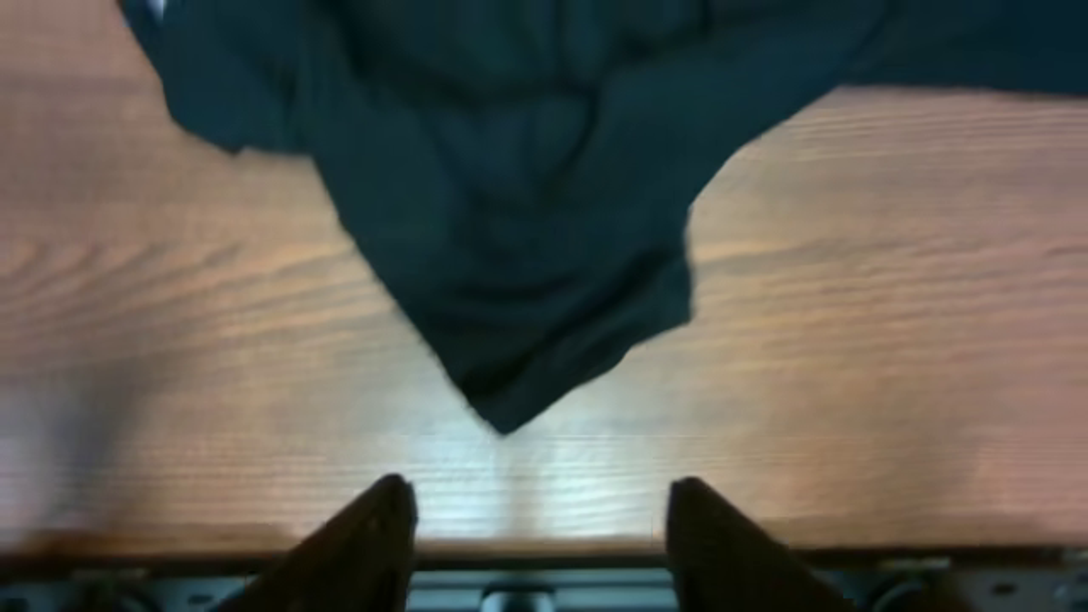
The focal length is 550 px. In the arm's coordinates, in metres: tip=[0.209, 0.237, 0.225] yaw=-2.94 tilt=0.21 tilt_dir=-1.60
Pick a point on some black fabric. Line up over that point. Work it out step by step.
Black fabric: at (519, 128)
Spot straight below the gripper: (523, 273)
Gap right in the picture ~ -0.002 m
Gap up in the picture ~ 0.082 m
Picture right, in the arm's axes = (cos(yaw), sin(yaw)) = (cos(-2.94), sin(-2.94)) = (-0.980, -0.200)
Picture up, in the arm's axes = (-sin(yaw), cos(yaw)) = (0.200, -0.980)
Move = gap right * picture right + gap up * picture up = -0.002 * (-0.980, -0.200) + 0.082 * (0.200, -0.980) = (0.018, -0.080) m
Target = tip + move = (0.209, 0.237) + (0.018, -0.080) = (0.227, 0.157) m
Length of the move = sqrt(0.018**2 + (-0.080)**2) = 0.082 m
Lined up to begin with (within 0.02 m)? 0.082 >= 0.02, so no
